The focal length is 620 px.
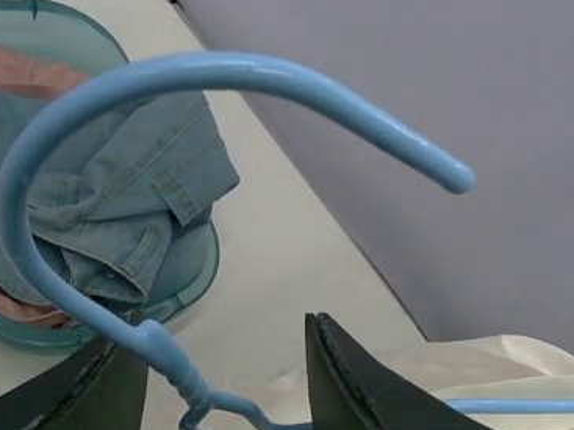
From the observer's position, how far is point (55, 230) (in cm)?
50.5

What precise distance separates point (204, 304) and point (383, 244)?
32.1 cm

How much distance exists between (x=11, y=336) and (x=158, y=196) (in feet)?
0.544

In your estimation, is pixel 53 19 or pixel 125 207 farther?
pixel 53 19

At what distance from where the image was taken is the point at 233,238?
28.96 inches

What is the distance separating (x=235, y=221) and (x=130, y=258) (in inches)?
9.86

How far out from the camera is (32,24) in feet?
2.122

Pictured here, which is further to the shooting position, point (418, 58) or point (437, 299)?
point (437, 299)

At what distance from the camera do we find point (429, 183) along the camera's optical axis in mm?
807

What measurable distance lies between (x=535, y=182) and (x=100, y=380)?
701 mm

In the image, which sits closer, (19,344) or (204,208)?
(19,344)

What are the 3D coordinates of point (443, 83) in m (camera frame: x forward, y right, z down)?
(0.751, 0.184, -0.154)

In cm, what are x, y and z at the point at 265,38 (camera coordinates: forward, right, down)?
(88.4, -3.2, -24.8)

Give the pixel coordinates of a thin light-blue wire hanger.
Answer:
(205, 64)

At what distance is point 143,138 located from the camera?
0.523m

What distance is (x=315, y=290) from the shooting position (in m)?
0.765

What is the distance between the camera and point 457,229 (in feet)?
2.645

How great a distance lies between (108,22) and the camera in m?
0.815
